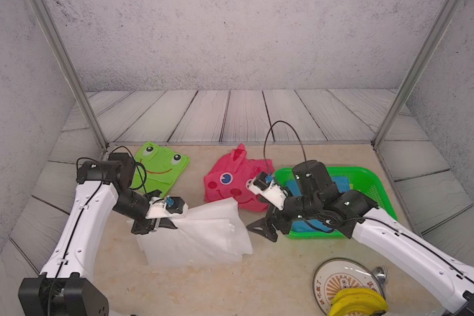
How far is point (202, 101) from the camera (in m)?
1.113
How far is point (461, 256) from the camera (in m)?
0.834
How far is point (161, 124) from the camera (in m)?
1.201
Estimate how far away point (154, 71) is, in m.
1.024
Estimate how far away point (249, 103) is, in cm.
112.7
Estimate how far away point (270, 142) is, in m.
1.267
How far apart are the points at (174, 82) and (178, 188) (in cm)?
39.0
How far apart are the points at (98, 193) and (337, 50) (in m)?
0.867
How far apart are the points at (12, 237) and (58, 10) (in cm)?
65.8
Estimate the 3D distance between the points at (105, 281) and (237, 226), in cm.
46.5
